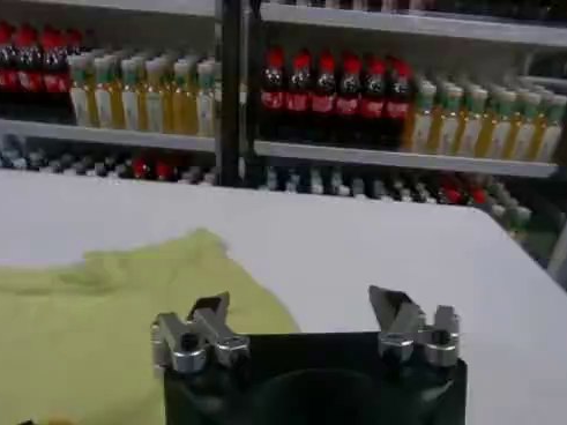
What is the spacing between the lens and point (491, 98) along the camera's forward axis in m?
1.053

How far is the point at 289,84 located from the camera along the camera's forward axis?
1078 millimetres

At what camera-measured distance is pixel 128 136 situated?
111.2 centimetres

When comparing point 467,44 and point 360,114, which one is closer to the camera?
point 360,114

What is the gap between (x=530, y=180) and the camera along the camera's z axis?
1.202 metres

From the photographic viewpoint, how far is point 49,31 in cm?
120.2

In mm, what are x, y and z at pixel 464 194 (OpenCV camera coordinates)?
(566, -56, 1177)

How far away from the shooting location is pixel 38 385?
0.944 feet

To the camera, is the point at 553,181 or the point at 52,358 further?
the point at 553,181

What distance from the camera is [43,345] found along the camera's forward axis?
32.1 cm

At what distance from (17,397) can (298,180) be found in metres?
1.048

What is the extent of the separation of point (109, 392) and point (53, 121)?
3.523ft

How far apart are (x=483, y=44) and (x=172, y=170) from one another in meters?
1.120

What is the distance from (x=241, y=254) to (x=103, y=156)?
3.553ft

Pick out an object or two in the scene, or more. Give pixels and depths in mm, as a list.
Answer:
- T-shirt [71, 323]: 345 mm

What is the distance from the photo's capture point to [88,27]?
1297 mm

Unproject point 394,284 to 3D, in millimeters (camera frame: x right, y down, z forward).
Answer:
(127, 83, 433)

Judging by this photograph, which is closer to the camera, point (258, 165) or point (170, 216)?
point (170, 216)
